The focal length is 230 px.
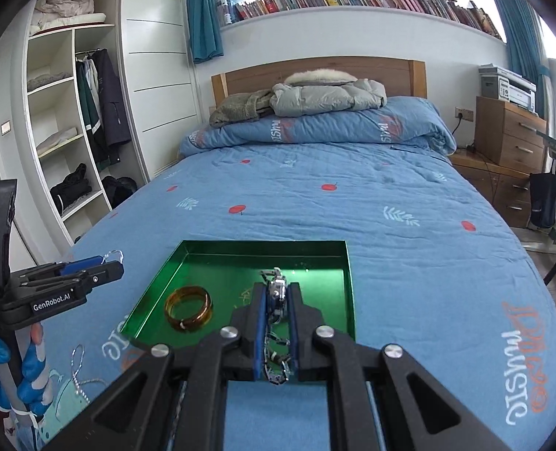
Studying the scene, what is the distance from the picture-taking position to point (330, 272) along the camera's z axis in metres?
0.336

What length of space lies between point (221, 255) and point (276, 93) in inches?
38.75

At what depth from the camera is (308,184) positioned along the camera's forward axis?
638 millimetres

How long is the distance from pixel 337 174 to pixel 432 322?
0.540 metres

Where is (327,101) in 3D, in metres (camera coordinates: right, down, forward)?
(0.240, -0.601, 0.956)

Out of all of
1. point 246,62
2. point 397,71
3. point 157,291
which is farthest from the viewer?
point 246,62

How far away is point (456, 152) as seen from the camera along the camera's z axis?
1.041 metres

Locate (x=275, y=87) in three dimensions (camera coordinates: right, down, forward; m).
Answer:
(-0.011, -0.764, 1.076)

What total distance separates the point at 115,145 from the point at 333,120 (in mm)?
1323

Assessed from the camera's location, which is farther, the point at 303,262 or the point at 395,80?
the point at 395,80

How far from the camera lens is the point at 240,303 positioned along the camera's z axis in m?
0.305

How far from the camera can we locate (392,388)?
44 millimetres

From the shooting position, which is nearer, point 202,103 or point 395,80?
point 395,80

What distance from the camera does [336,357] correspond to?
6.0 cm

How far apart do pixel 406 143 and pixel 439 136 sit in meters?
0.198

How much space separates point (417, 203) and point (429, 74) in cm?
131.4

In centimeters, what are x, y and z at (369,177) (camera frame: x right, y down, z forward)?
(27.9, -14.7, 64.1)

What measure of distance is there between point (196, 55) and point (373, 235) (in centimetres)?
179.8

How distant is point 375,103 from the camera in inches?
37.04

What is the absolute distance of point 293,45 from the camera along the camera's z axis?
1217 millimetres

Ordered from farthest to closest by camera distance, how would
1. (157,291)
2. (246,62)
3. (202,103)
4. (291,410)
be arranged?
(202,103) → (246,62) → (157,291) → (291,410)

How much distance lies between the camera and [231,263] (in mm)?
380
